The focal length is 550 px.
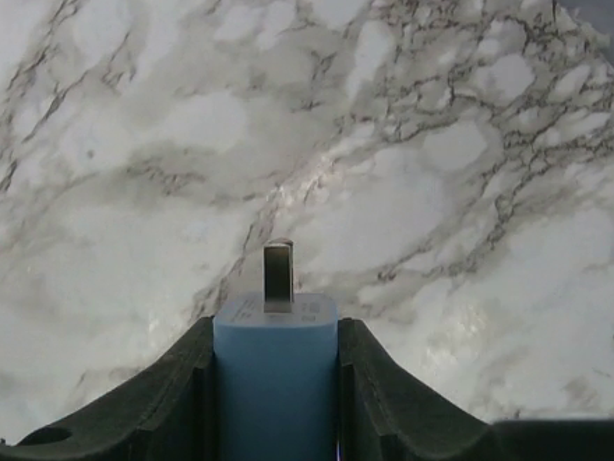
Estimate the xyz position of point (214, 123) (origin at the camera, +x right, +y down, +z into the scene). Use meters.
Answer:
(-0.047, -0.053, 0.279)

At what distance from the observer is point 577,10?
287mm

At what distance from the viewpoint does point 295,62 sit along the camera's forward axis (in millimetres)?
280

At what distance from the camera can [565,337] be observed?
282 millimetres

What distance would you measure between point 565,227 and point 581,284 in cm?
3.1

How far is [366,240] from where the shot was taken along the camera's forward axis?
0.280 metres

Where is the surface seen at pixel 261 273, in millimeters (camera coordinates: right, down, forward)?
(-23, 22, 279)

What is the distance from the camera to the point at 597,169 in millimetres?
283

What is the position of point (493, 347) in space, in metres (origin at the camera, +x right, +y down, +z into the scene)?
(0.097, 0.060, 0.281)

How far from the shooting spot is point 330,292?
27.9cm

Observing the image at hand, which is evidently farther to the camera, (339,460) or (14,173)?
(14,173)

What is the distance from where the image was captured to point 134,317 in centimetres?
27.7

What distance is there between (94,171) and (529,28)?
0.232 metres

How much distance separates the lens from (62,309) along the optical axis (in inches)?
10.90

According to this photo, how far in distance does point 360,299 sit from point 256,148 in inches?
3.67

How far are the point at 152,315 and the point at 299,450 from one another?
0.184 meters

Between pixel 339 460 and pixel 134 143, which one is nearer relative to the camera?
pixel 339 460

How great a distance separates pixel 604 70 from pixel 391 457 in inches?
11.19

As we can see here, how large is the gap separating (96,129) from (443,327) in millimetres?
203

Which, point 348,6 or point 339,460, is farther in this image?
point 348,6

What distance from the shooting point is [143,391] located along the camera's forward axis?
91 millimetres
